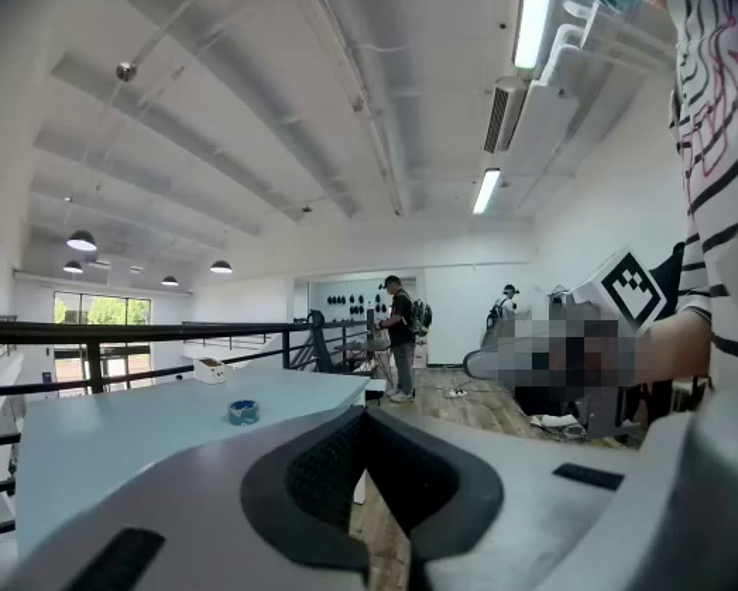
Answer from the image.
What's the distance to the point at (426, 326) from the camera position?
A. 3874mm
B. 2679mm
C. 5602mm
B.
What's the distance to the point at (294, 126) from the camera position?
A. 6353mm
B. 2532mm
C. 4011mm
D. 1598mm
B.
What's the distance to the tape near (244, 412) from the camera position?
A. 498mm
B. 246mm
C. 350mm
A.
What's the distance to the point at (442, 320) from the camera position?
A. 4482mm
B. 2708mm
A.
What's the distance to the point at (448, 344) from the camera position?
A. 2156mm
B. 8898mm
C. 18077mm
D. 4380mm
D.
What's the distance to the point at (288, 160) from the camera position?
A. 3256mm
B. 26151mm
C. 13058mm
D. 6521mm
A.
